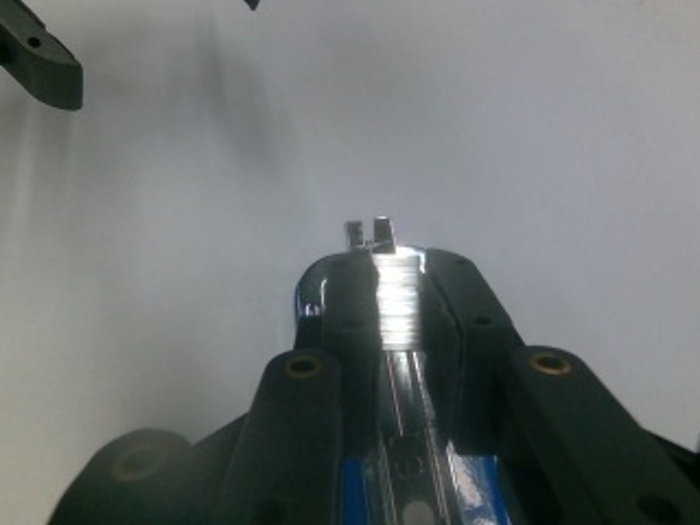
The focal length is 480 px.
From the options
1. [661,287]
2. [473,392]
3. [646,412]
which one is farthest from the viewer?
[661,287]

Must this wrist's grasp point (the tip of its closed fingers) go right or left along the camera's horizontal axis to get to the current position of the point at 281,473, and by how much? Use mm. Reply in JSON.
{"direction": "left", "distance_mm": 17}

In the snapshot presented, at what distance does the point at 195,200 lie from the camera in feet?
0.693

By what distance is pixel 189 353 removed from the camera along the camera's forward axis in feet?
0.568

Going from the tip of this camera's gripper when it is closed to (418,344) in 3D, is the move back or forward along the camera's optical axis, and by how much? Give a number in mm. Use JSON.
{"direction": "back", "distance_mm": 22}

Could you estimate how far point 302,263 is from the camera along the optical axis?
19.0 cm

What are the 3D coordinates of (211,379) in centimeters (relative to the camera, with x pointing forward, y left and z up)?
(16.8, 4.9, -4.1)

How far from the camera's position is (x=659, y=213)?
192 mm

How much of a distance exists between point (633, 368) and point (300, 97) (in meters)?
0.189

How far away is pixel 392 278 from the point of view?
95 mm

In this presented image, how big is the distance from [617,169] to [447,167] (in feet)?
0.242

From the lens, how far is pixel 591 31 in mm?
256

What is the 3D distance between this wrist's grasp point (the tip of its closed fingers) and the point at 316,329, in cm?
3.2

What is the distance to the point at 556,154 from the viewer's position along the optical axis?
21.2 centimetres

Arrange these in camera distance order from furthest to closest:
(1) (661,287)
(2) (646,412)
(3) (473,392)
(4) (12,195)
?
(4) (12,195)
(1) (661,287)
(2) (646,412)
(3) (473,392)

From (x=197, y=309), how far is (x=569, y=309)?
139 mm

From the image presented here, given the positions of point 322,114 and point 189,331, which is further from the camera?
point 322,114

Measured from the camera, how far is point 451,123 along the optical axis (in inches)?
8.90

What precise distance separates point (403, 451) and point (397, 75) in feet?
0.679

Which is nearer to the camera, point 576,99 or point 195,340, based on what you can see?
point 195,340

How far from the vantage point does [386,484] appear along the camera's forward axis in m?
0.088

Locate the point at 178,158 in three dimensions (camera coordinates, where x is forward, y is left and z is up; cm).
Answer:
(22.5, 8.1, 4.9)

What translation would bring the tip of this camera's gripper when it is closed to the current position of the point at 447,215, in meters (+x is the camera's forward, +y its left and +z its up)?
(0.086, -0.031, 0.026)

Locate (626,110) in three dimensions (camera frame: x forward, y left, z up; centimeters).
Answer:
(22.3, -13.1, 7.2)

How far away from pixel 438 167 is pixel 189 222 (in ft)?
0.366

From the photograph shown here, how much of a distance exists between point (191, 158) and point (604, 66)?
21.2 centimetres

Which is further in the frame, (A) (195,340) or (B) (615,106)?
(B) (615,106)
